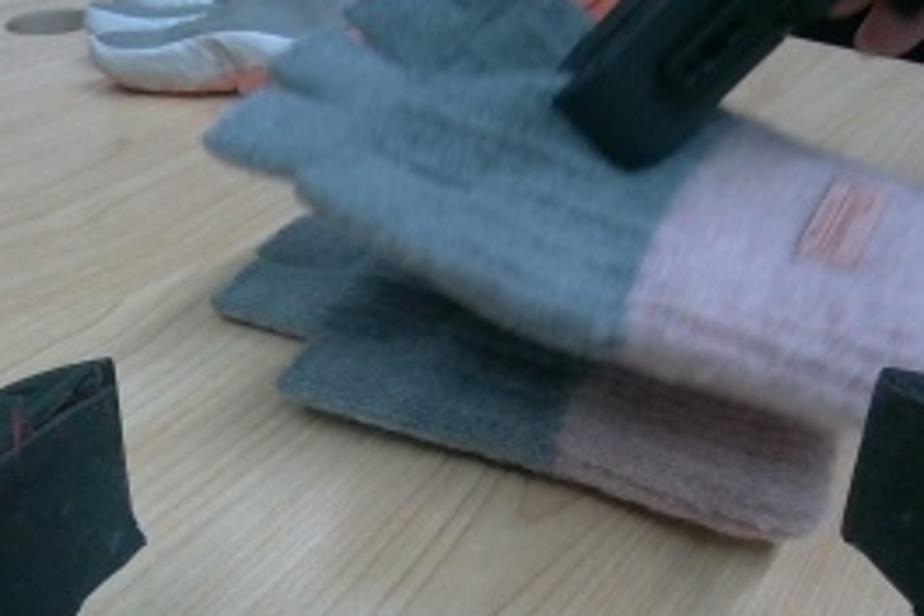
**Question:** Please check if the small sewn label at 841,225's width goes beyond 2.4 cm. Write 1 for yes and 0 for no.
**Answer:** 0

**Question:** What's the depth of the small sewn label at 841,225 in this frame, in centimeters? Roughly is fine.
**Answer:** Depth: 14 cm.

